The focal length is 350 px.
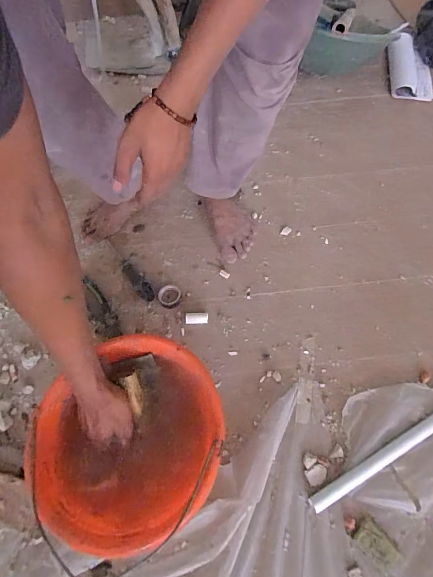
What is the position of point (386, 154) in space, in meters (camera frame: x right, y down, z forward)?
(0.446, -0.357, 0.882)

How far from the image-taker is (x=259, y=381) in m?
0.654

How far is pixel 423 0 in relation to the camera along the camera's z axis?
44.76 inches

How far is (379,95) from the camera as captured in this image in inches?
38.93

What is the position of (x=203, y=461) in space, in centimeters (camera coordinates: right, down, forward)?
(-1.6, 20.4, 45.6)

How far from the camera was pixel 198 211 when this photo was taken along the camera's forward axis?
31.99 inches

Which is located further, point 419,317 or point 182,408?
point 419,317

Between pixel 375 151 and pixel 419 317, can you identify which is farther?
pixel 375 151

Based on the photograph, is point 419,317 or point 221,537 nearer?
point 221,537

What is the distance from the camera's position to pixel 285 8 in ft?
1.074

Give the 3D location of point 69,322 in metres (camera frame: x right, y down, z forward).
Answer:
(-0.156, 0.033, 0.377)

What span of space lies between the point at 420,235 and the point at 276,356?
0.432 m

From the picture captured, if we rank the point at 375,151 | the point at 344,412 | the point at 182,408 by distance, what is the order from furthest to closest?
the point at 375,151, the point at 344,412, the point at 182,408

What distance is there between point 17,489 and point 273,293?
52.9cm

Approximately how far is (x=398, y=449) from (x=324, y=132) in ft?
2.501

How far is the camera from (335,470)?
590 mm

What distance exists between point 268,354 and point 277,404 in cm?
8.6

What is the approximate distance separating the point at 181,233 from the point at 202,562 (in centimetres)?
56.8

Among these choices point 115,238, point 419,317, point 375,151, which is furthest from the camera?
point 375,151

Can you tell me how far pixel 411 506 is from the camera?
570 millimetres

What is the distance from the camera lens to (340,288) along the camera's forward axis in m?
0.727

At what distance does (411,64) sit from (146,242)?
3.281ft

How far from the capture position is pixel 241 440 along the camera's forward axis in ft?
2.007
